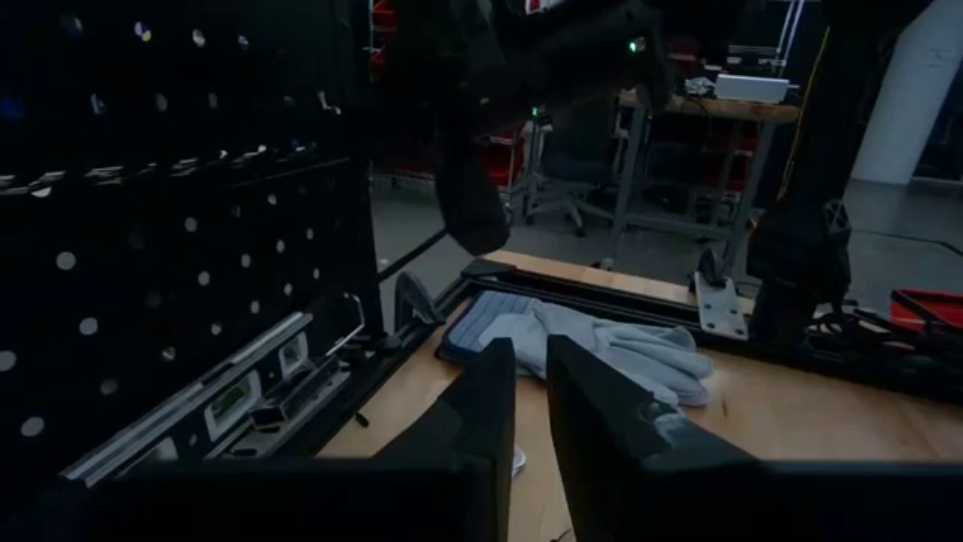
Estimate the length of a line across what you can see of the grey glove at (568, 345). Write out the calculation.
True span ≈ 22.3 cm
Endpoints: (485, 329), (711, 373)
Span in the image = √((711 − 485)² + (373 − 329)²) = 230 px
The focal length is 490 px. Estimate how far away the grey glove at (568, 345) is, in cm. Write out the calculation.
Distance = focal length × true span ÷ span in the image = 490 × 22.3 ÷ 230 = 47.5 cm
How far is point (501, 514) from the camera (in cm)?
7.1
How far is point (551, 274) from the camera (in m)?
0.718
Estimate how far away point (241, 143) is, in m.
0.294
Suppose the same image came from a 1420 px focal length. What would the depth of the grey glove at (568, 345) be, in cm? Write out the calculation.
Distance = focal length × true span ÷ span in the image = 1420 × 22.3 ÷ 230 = 137.7 cm
